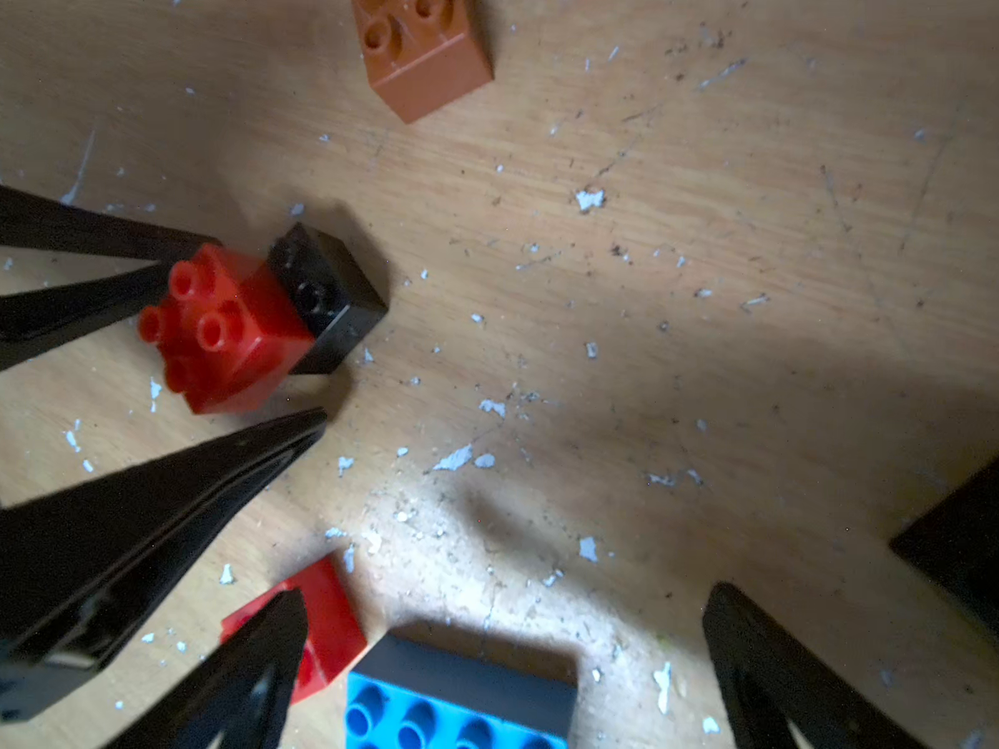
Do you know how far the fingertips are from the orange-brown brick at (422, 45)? I'd put it at 13.5 cm.
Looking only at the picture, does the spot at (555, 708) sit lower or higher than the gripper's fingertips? The spot at (555, 708) is lower in the picture.
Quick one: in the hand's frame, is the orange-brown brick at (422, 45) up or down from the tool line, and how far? Move 11.1 cm up.
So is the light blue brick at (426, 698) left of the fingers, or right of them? From what I can see, left.
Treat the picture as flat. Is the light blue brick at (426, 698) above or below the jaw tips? In the picture, the light blue brick at (426, 698) is below the jaw tips.
